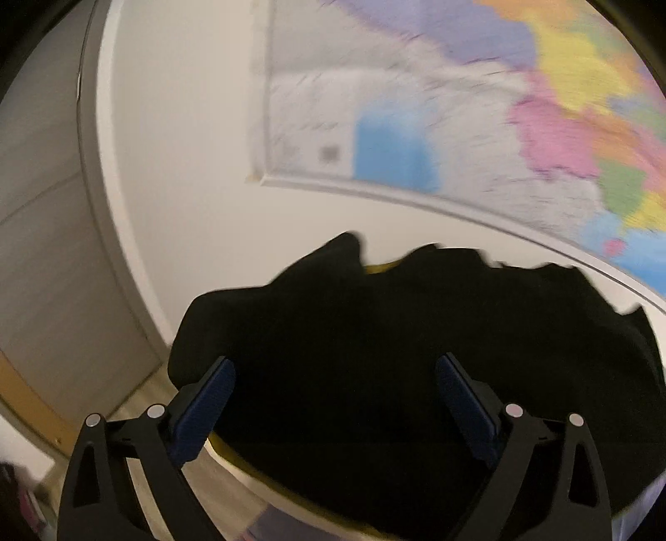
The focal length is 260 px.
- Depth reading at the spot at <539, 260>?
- 235 mm
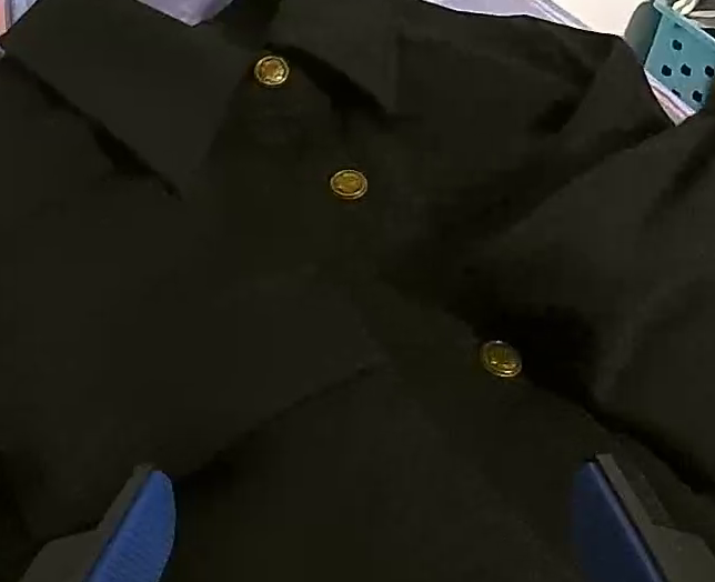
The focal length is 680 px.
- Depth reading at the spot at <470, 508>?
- 182 mm
